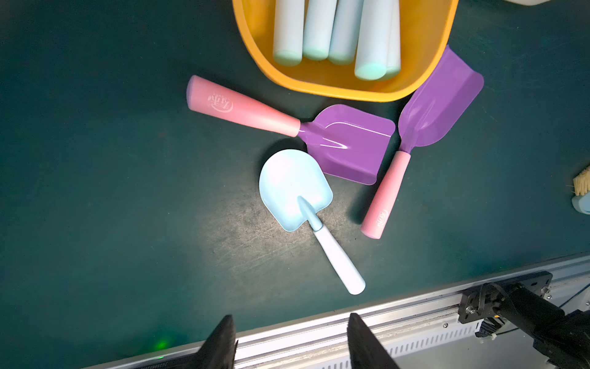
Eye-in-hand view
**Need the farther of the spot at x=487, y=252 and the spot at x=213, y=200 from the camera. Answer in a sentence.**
I think the spot at x=487, y=252.

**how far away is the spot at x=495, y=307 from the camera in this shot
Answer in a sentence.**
It's about 15.4 inches away.

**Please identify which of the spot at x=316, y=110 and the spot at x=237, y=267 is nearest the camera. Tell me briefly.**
The spot at x=316, y=110.

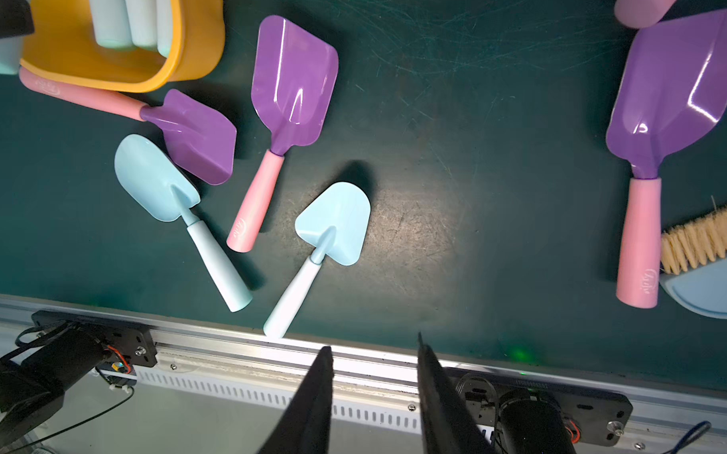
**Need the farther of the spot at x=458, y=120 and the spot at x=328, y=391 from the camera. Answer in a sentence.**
I think the spot at x=458, y=120.

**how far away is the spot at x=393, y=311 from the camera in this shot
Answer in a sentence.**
It's about 12.1 inches away.

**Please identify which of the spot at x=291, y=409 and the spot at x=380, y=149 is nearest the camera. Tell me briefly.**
The spot at x=291, y=409.

